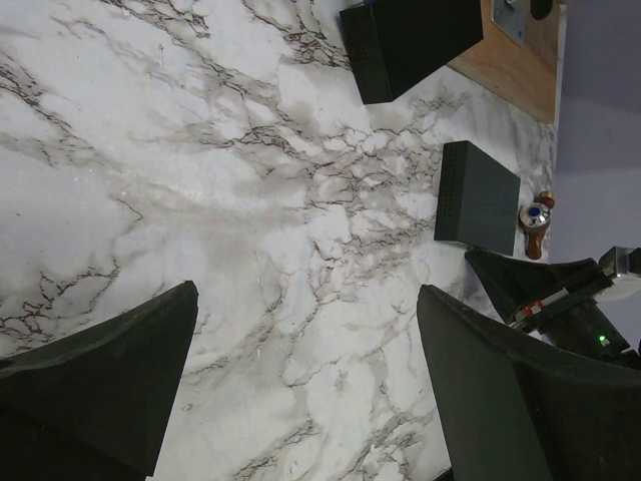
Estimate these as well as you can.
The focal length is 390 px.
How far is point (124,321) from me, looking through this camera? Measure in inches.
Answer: 4.1 in.
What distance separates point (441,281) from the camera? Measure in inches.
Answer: 16.1 in.
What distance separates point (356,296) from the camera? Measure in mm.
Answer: 309 mm.
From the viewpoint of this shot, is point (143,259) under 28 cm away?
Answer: Yep.
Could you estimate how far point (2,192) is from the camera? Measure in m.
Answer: 0.150 m.
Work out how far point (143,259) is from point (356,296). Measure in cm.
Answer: 16.7 cm.
